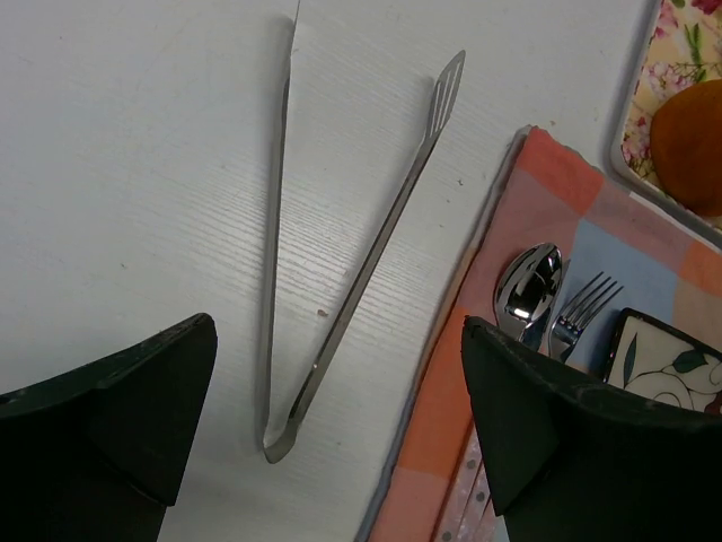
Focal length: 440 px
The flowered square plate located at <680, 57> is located 0.428 m from the end effector's fingertips.
